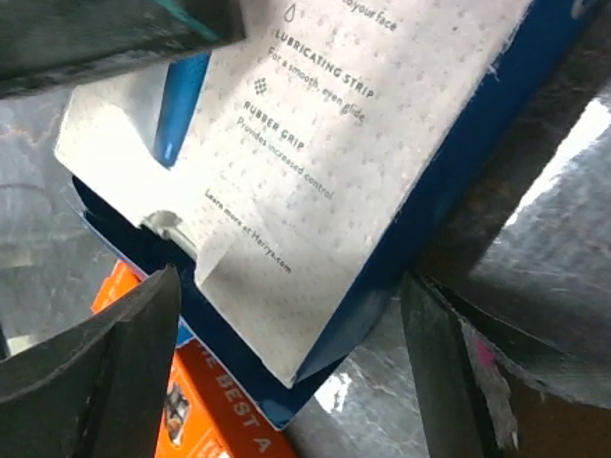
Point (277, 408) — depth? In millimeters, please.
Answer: 148 mm
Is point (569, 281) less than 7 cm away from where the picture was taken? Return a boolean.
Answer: false
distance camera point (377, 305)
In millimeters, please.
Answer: 150 mm
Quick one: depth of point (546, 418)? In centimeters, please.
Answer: 6.7 cm
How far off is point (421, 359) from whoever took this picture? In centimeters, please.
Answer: 13.0 cm
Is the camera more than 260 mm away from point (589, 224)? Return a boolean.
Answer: false
